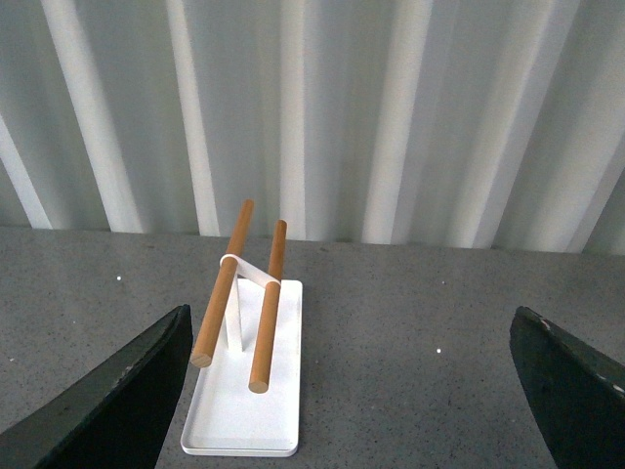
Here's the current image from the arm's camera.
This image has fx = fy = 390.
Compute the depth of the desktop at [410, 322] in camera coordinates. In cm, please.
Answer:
51.0 cm.
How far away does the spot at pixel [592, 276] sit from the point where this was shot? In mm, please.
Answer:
618 mm.
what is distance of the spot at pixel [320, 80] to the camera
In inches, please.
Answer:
20.6 in.
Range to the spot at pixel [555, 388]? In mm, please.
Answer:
82 mm.
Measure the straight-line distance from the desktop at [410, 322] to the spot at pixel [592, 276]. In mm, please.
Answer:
342 mm.
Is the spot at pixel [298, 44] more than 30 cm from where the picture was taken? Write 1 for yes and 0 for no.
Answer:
1
